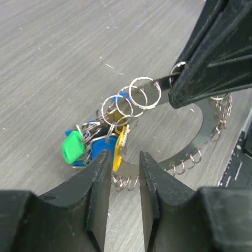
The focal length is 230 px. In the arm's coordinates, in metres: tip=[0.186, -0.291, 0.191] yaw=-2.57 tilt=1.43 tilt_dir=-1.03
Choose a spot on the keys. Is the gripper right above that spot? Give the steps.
Keys: pixel (94, 142)
Spot straight below the gripper: (96, 210)
Gap right in the picture ≈ -0.018 m
Gap up in the picture ≈ 0.022 m
Picture right, in the arm's axes = (cos(yaw), sin(yaw)) = (cos(-2.57), sin(-2.57)) = (-0.841, -0.541)
Picture up, in the arm's axes = (-sin(yaw), cos(yaw)) = (0.541, -0.841)
Move = gap right × picture right + gap up × picture up = -0.018 × (-0.841, -0.541) + 0.022 × (0.541, -0.841) = (0.027, -0.009) m
Target = tip + move = (0.186, -0.291) + (0.027, -0.009) = (0.213, -0.300) m
Length of the move = √(0.027² + (-0.009)²) = 0.028 m
Lined up (within 0.02 m)? 0.028 ≥ 0.02, so no
